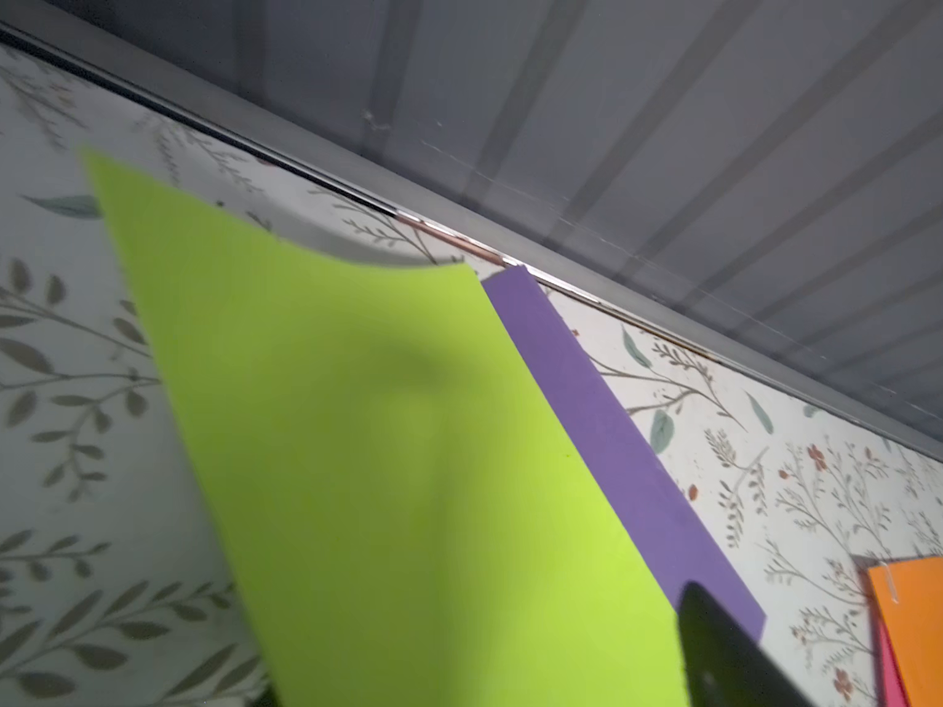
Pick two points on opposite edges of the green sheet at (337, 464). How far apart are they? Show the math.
Physical size: about 12.4 cm
Opposite edges: (211, 511), (540, 391)
Size in the image = sqrt((540 - 211)^2 + (511 - 391)^2) = 350 px
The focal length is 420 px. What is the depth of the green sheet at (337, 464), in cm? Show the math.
Depth = focal length * physical size / size in the image = 420 * 12.4 / 350 = 14.9 cm
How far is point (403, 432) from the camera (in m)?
0.15
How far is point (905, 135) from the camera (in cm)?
19.7
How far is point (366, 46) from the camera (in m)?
0.18
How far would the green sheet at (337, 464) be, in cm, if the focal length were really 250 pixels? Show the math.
Depth = focal length * physical size / size in the image = 250 * 12.4 / 350 = 8.9 cm
